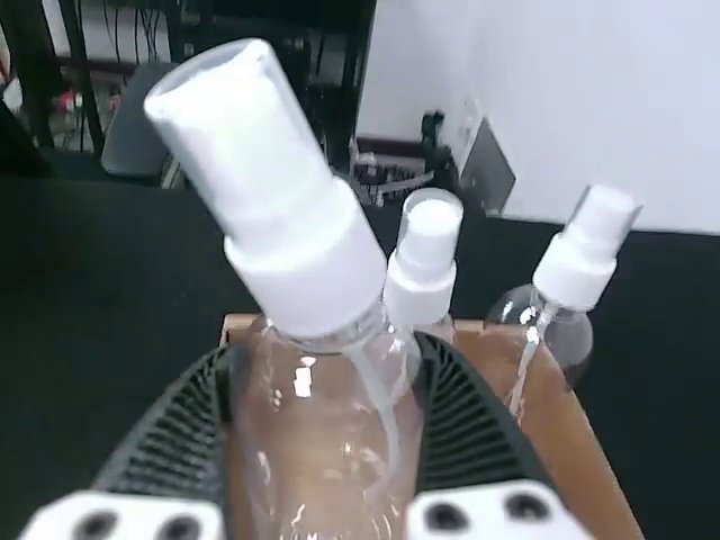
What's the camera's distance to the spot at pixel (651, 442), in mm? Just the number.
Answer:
258
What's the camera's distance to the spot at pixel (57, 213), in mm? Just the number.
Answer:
320
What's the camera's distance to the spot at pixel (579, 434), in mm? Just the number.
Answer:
208
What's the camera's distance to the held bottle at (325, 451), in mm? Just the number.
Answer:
112
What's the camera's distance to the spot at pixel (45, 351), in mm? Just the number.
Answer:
253
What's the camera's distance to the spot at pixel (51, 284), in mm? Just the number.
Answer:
281
